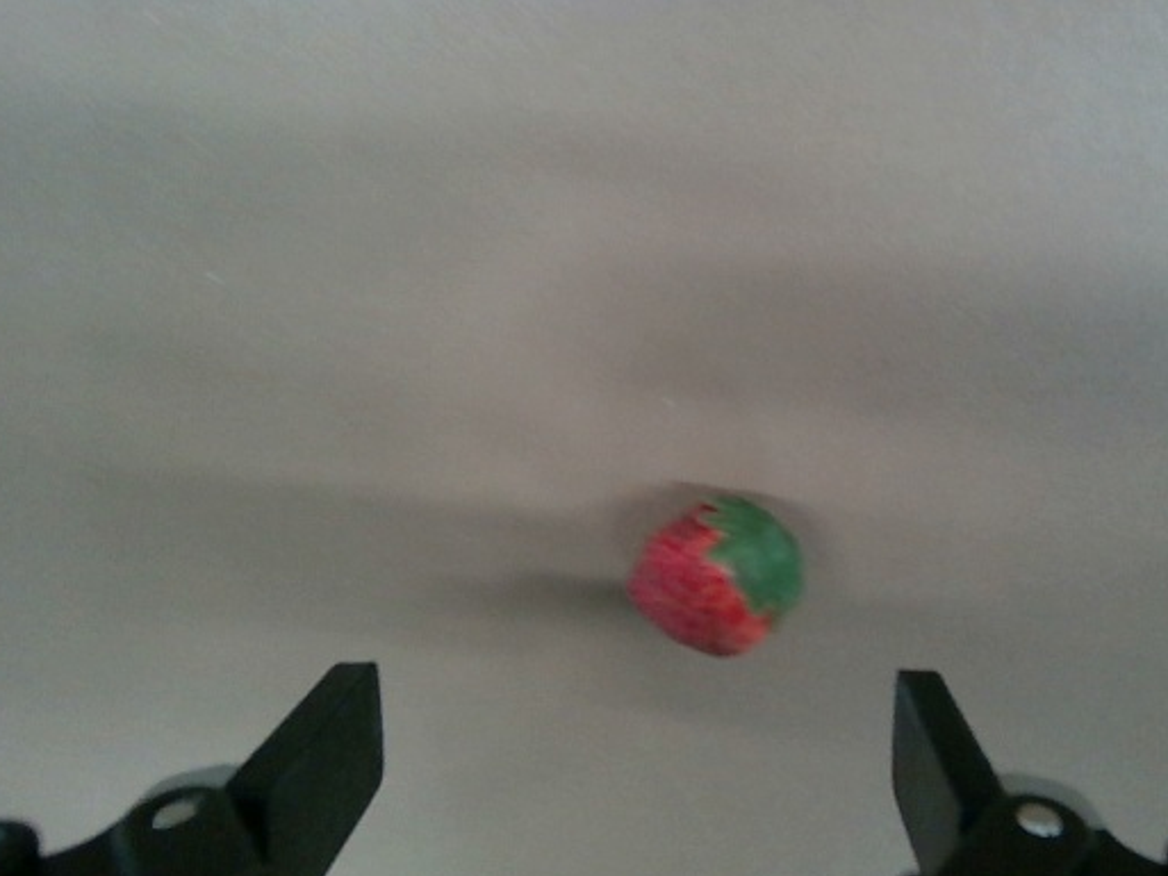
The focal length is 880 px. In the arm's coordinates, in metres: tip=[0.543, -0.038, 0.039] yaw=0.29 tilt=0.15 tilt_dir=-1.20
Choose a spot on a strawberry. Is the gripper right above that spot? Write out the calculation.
Strawberry: pixel (716, 579)
Where the gripper would land: (651, 617)
Error right in the image ≈ 0.015 m
Error up in the image ≈ 0.010 m
Image right, in the arm's axes = (cos(yaw), sin(yaw)) = (cos(0.29), sin(0.29)) = (0.958, 0.286)
Image up, in the arm's axes = (-sin(yaw), cos(yaw)) = (-0.286, 0.958)
Move = error right × image right + error up × image up = 0.015 × (0.958, 0.286) + 0.010 × (-0.286, 0.958) = (0.012, 0.014) m
Goal = tip + move = (0.543, -0.038) + (0.012, 0.014) = (0.555, -0.024) m
Distance to move = √(0.012² + 0.014²) = 0.018 m
Lined up (within 0.02 m)? 0.018 < 0.02, so yes
